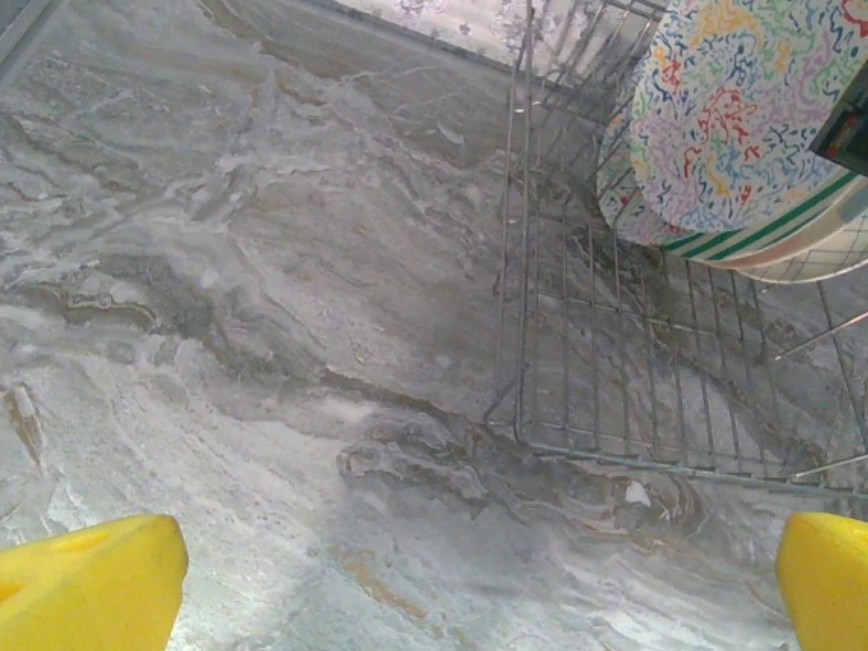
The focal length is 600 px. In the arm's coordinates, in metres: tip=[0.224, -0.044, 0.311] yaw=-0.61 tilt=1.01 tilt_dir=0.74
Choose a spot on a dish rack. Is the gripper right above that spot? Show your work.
Dish rack: at (645, 359)
Where the gripper would land: (307, 631)
Gap right in the image: about 0.256 m
Gap up in the image: about 0.214 m
Image right, in the arm's axes = (cos(yaw), sin(yaw)) = (cos(-0.61), sin(-0.61)) = (0.820, -0.573)
Image up, in the arm's axes = (-sin(yaw), cos(yaw)) = (0.573, 0.820)
Move = gap right * image right + gap up * image up = 0.256 * (0.820, -0.573) + 0.214 * (0.573, 0.820) = (0.333, 0.029) m
Target = tip + move = (0.224, -0.044) + (0.333, 0.029) = (0.557, -0.015) m
Length of the move = sqrt(0.333^2 + 0.029^2) = 0.334 m
Lined up (within 0.02 m)? 0.334 >= 0.02, so no
